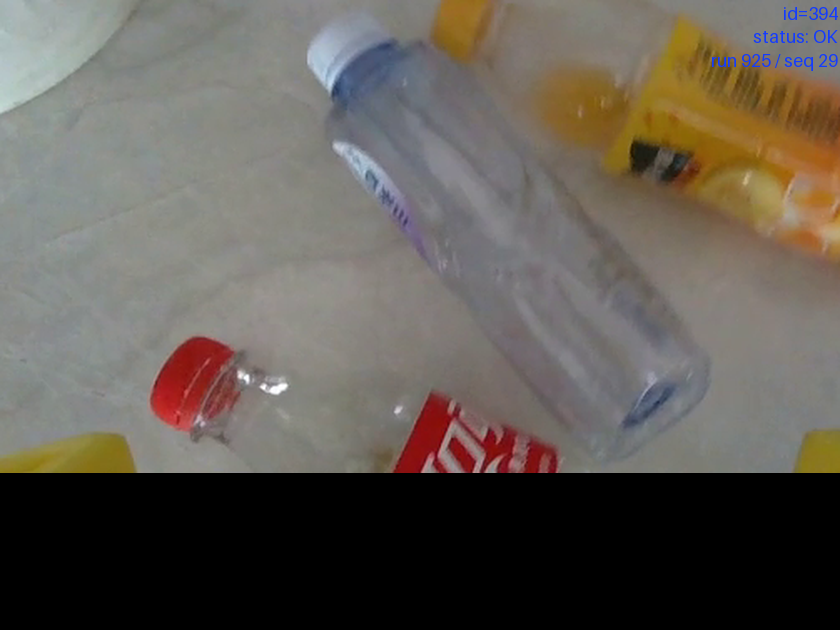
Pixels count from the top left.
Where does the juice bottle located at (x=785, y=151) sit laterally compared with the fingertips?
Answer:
0.108 meters to the right
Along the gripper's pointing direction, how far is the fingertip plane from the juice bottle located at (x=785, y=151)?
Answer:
0.137 meters
